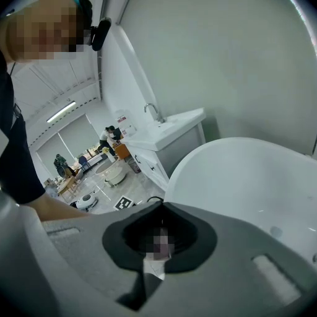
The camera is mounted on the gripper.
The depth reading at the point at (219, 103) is 60.7 cm.
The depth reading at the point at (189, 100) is 81.7 cm.
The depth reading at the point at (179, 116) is 83.7 cm.
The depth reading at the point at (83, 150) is 411.2 cm.
